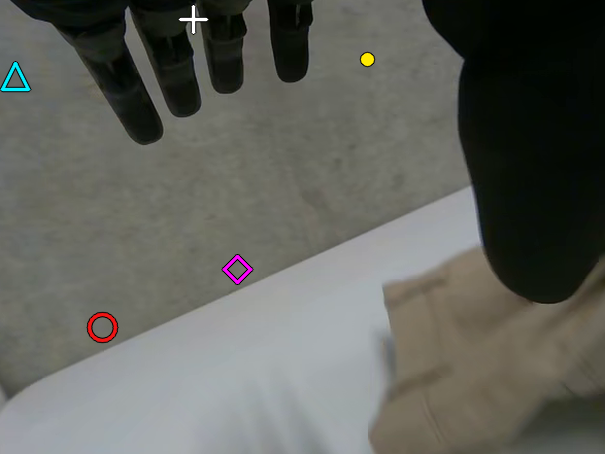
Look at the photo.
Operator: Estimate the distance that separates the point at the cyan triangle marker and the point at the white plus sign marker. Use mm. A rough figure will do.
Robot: 278
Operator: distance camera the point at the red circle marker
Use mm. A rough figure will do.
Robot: 681
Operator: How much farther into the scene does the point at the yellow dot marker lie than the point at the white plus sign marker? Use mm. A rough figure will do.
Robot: 103
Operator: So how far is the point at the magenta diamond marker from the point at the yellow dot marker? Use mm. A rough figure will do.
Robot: 460
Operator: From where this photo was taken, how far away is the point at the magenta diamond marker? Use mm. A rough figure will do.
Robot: 738
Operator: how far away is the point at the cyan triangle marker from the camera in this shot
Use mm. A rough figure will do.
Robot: 596
